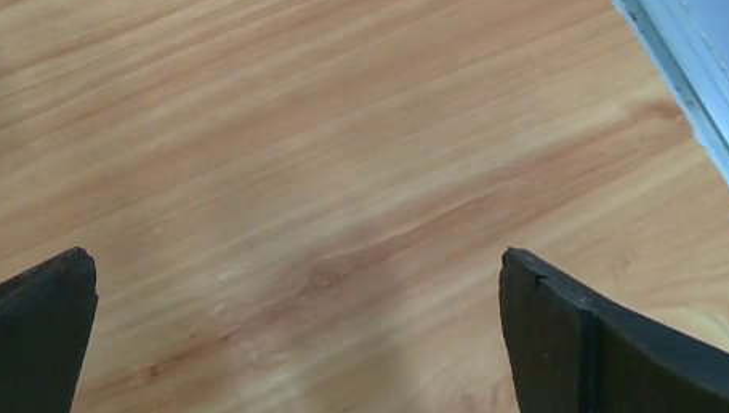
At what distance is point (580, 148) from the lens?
0.240 meters

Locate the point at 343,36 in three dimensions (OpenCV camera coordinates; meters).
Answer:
(-0.007, -0.057, 0.228)

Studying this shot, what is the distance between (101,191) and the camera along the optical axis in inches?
7.78

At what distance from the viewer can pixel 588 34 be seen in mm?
253

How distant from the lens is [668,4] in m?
0.290

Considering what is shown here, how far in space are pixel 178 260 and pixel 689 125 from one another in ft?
0.610

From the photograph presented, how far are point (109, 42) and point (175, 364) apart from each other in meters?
0.100

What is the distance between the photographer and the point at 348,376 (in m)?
0.203

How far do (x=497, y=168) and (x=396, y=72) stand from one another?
4.6 centimetres

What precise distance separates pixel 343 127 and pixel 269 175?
29 mm

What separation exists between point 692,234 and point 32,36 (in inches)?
8.91

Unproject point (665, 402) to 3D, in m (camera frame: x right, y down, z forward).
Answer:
(0.034, 0.022, 0.080)

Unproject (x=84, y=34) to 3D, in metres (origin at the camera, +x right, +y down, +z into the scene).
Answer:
(-0.087, -0.053, 0.207)

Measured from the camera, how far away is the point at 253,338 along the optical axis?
0.199 m

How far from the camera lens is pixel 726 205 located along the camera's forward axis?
0.250 m

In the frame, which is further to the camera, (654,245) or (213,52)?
(654,245)

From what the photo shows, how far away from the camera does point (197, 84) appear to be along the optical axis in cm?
21.2

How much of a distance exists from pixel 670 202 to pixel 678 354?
0.167m

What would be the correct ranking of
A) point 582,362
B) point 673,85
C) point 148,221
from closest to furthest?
point 582,362
point 148,221
point 673,85

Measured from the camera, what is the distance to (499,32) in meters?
0.243

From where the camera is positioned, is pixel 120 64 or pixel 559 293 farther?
pixel 120 64

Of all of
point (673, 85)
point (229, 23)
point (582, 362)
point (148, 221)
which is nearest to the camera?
point (582, 362)
